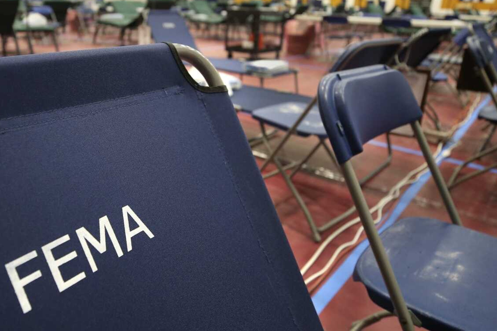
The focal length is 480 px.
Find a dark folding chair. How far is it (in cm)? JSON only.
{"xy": [312, 123], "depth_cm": 188.5}
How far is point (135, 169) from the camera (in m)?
0.723
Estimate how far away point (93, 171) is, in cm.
69.1
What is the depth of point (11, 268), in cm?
62.2
